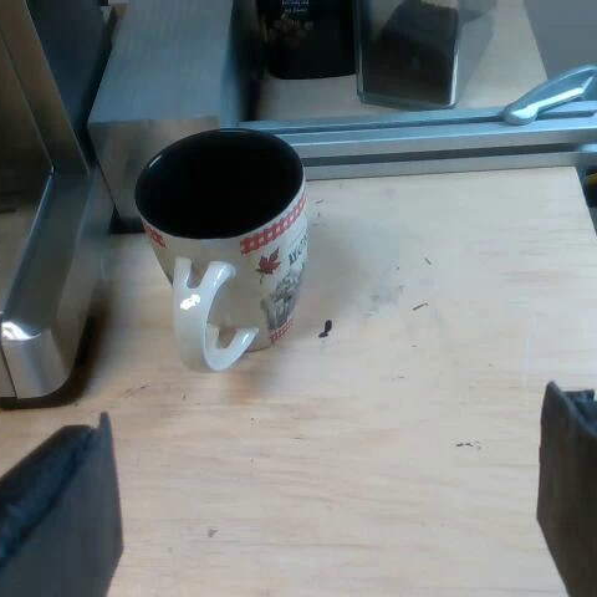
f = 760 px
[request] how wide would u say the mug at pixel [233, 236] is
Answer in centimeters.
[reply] 7.4 centimeters.
